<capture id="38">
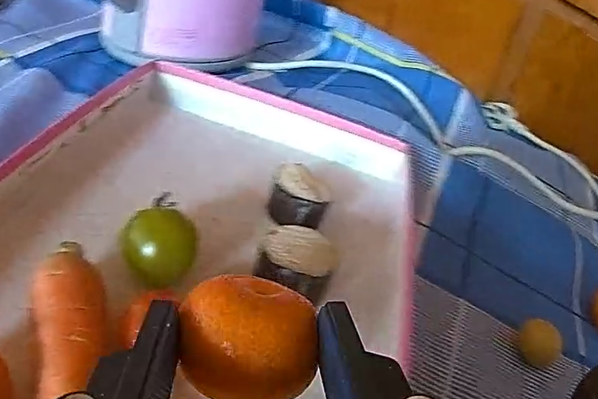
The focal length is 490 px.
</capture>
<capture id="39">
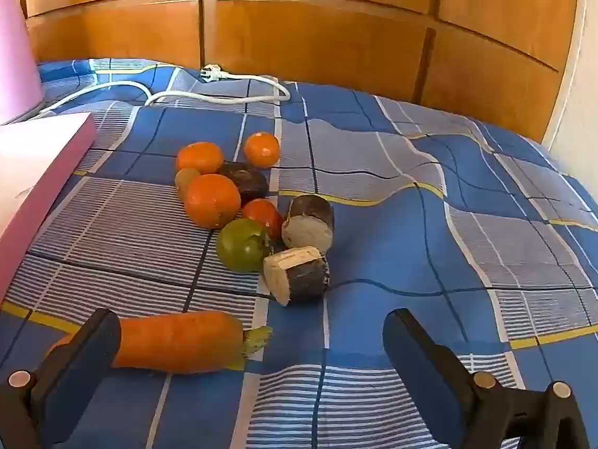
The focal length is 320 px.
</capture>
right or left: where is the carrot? Left.
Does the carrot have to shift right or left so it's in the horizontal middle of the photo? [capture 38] Right.
